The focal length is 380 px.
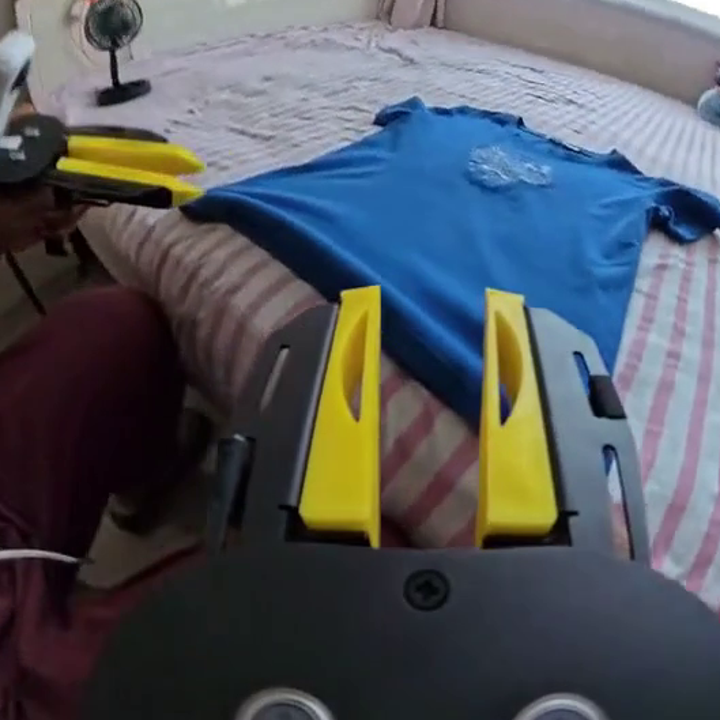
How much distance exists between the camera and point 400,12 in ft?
6.764

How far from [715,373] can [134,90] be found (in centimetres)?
181.0

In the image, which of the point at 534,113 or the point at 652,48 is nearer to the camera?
the point at 534,113

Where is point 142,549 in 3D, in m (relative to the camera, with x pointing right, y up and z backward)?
(-0.619, -0.538, -0.938)

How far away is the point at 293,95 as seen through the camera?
0.984 metres

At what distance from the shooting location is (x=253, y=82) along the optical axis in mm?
1110

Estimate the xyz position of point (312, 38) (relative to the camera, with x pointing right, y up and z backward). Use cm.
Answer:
(-35.3, 177.3, -168.3)

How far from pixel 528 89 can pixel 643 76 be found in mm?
1382

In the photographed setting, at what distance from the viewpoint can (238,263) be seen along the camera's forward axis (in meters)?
0.475

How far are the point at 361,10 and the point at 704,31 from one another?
2.407 m

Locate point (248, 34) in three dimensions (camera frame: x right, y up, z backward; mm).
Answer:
(-791, 1926, -1779)

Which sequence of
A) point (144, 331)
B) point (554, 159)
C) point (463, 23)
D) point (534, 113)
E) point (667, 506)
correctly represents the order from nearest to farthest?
point (667, 506)
point (144, 331)
point (554, 159)
point (534, 113)
point (463, 23)

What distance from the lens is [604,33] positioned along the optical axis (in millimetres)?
1492

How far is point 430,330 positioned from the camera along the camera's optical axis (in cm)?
35.8

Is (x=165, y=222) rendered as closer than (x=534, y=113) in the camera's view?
Yes

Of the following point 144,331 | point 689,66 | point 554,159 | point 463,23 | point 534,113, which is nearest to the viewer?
point 144,331

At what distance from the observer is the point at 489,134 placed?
75.2 centimetres

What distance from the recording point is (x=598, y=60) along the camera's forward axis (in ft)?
5.359

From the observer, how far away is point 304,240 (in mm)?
443

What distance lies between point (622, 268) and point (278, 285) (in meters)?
0.462

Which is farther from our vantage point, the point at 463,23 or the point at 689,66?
the point at 463,23

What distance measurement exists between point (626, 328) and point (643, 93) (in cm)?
198.6

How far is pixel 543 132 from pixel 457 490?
941mm
